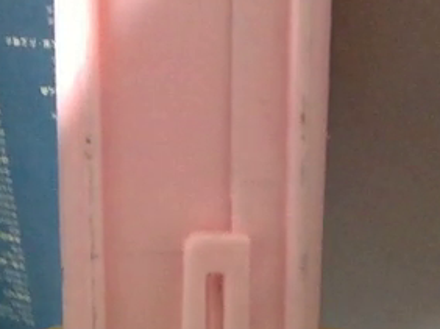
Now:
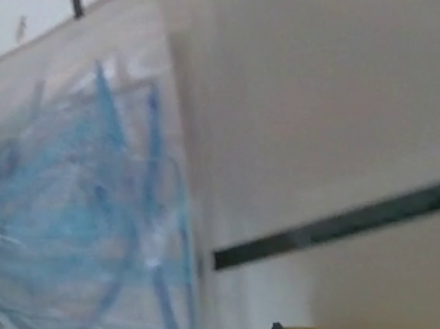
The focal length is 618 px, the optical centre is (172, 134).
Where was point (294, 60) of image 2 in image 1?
out of view
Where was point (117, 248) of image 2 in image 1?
out of view
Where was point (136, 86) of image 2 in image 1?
out of view
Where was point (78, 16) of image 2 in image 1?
out of view
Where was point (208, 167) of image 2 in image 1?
out of view
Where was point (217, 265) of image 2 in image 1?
out of view
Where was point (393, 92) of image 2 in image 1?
out of view
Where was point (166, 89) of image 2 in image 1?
out of view
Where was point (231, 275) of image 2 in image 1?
out of view
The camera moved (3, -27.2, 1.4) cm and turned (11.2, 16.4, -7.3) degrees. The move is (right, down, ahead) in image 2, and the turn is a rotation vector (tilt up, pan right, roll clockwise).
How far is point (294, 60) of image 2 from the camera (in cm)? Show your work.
In image 1: out of view, so can't triangulate
Depth ≈ 10.5 cm
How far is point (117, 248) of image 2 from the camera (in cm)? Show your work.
In image 1: out of view, so can't triangulate
Depth ≈ 14.1 cm
